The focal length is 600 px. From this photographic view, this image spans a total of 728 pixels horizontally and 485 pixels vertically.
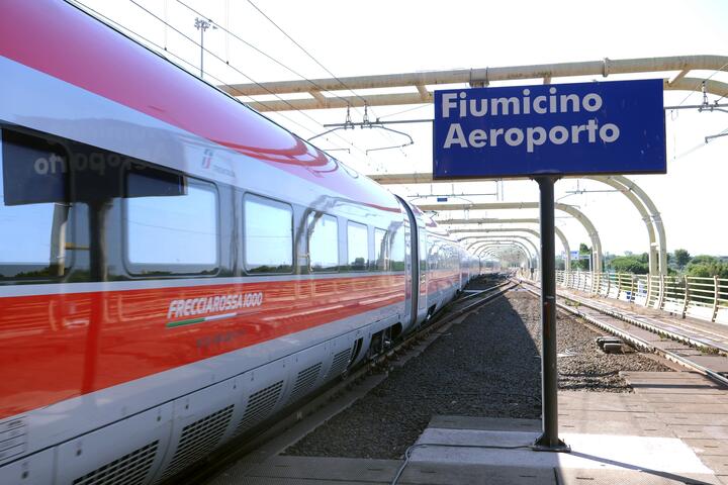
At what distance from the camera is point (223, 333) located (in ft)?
13.9

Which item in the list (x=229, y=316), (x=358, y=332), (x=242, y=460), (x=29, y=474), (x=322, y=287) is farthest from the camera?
(x=358, y=332)

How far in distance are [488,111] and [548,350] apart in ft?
7.34

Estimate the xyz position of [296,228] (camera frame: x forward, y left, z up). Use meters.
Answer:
(5.96, 0.67, 0.14)

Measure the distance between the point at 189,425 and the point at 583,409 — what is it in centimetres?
471

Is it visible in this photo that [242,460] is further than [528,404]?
No

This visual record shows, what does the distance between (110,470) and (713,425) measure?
5685 millimetres

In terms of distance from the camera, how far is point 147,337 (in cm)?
338

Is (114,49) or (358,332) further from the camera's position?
(358,332)

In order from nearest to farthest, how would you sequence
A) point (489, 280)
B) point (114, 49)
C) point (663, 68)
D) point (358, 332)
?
point (114, 49), point (358, 332), point (663, 68), point (489, 280)

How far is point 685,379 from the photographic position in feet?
28.1

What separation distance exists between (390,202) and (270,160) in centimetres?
579

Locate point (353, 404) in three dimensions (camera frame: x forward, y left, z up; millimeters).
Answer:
(7547, 134, -2052)

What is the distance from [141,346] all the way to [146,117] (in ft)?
4.50

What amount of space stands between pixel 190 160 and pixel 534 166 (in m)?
3.01

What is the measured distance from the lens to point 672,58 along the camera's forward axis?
14625 millimetres

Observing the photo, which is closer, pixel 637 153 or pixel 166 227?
pixel 166 227

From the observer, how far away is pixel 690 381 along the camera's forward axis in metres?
8.40

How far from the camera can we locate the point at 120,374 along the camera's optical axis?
3172 mm

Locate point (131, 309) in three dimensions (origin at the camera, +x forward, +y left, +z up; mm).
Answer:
(3277, 1274, -369)

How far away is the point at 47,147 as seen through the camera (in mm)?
2846

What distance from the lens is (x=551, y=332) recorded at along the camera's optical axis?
5336mm

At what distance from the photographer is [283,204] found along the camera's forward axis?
563 cm
